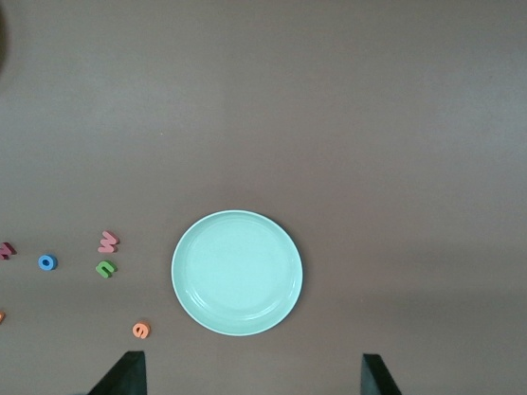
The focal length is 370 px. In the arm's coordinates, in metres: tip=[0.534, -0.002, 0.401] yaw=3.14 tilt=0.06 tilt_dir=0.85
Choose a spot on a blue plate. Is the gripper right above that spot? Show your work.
Blue plate: pixel (237, 262)
Where the gripper would land: (281, 227)
Error right in the picture ≈ -0.071 m
Error up in the picture ≈ -0.059 m
Picture right, in the arm's axes = (cos(yaw), sin(yaw)) = (cos(3.14), sin(3.14)) = (-1.000, 0.002)
Picture up, in the arm's axes = (-sin(yaw), cos(yaw)) = (-0.002, -1.000)
Move = error right × picture right + error up × picture up = -0.071 × (-1.000, 0.002) + (-0.059) × (-0.002, -1.000) = (0.071, 0.059) m
New position = tip + move = (0.534, -0.002) + (0.071, 0.059) = (0.605, 0.057) m
Distance to move = √(0.071² + 0.059²) = 0.092 m
Lined up (within 0.02 m)? 0.092 ≥ 0.02, so no
